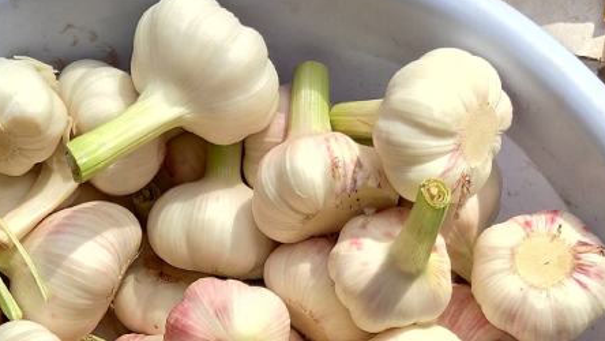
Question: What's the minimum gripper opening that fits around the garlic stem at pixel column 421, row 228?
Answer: 1.3 centimeters

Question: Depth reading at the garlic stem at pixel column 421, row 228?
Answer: 64.7 centimeters

